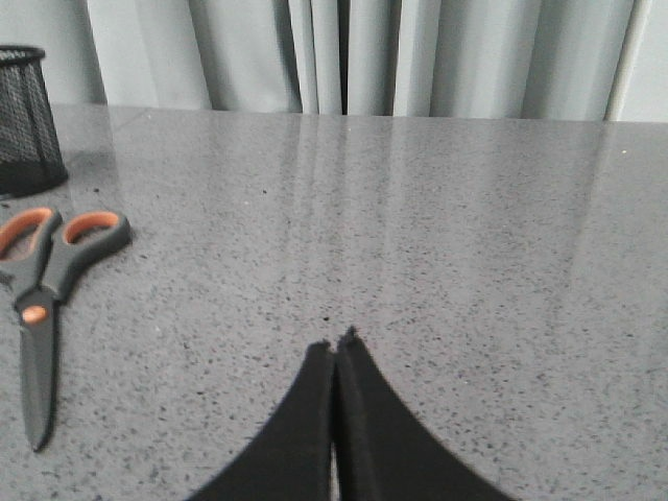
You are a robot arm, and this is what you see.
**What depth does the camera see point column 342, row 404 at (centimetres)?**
8.6 centimetres.

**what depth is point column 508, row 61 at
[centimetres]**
61.7 centimetres, roughly.

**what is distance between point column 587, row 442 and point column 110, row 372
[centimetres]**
It's about 19.7 centimetres.

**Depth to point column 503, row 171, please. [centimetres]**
Looks like 46.3 centimetres.

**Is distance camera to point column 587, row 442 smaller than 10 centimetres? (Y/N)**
N

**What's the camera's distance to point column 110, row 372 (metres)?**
That's 0.225 metres.

